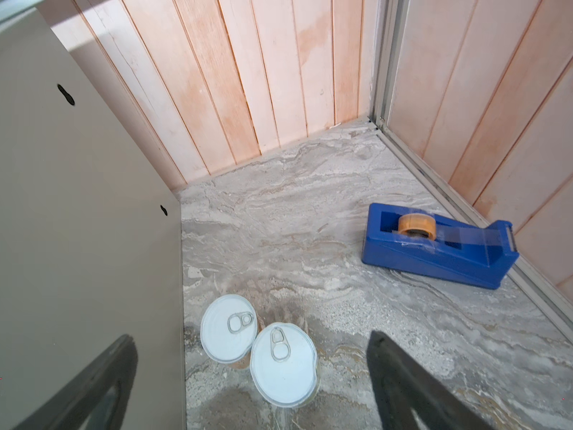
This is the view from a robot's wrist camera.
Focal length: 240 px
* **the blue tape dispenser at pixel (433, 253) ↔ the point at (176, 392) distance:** 35.7cm
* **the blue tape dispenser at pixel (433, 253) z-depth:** 32.0cm
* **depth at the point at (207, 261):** 42.3cm
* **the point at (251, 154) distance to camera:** 58.5cm
